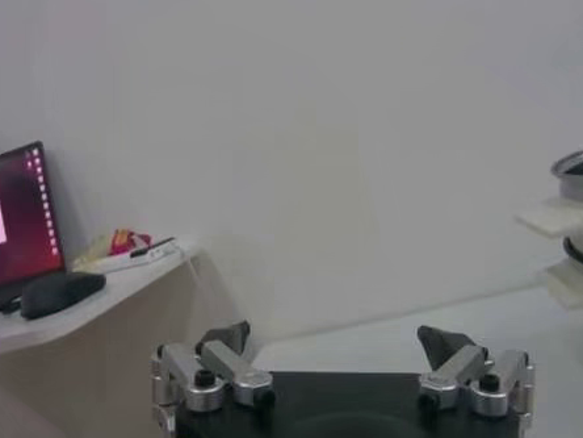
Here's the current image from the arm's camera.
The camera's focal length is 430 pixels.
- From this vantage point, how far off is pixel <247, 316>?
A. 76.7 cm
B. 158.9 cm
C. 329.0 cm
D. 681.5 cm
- A
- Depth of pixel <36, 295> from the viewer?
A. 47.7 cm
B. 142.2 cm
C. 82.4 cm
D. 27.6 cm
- A
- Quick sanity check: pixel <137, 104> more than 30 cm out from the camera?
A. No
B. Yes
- B
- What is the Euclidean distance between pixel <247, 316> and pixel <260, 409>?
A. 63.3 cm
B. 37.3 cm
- A
